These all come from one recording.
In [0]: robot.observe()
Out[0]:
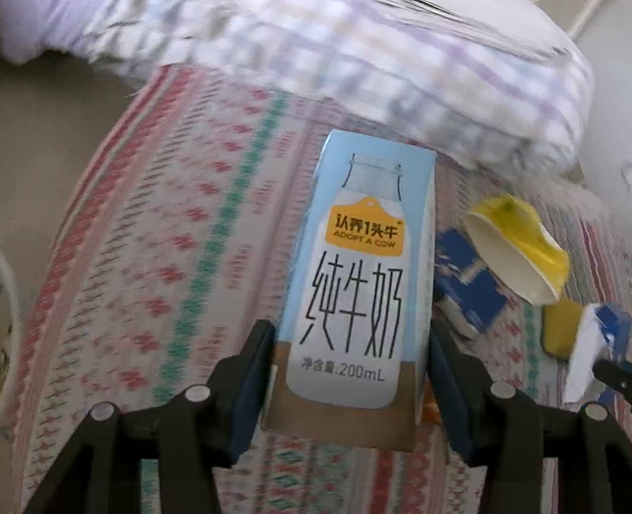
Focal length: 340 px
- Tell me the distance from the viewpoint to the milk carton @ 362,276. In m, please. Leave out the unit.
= 0.11
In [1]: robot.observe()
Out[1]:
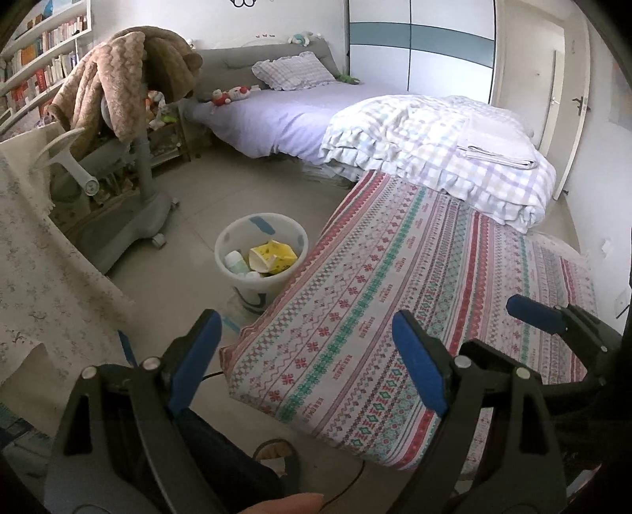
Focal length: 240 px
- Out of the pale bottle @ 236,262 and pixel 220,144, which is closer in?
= pale bottle @ 236,262
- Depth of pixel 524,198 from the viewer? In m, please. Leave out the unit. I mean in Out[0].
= 0.39
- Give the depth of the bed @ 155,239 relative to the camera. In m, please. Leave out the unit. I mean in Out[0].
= 0.24
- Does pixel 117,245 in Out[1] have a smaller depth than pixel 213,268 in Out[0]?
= no
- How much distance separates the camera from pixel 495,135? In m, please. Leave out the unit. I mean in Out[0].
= 0.29
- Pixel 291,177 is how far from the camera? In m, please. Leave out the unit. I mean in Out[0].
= 0.31
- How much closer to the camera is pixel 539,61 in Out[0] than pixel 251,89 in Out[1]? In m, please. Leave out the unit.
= 1.21
